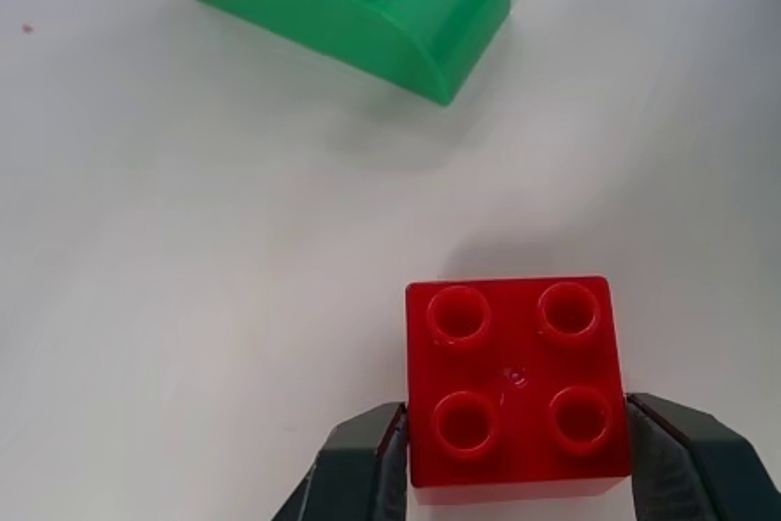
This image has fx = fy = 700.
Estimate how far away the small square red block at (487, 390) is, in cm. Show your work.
Physical size ≈ 2.9 cm
Edges: (410, 394), (622, 385)
Size in the image = √((622 - 410)² + (394 - 385)²) = 212 px
Depth = focal length · physical size / size in the image = 700 · 2.9 / 212 = 9.6 cm
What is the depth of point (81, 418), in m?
0.123
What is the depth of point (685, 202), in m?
0.137
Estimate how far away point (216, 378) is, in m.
0.125
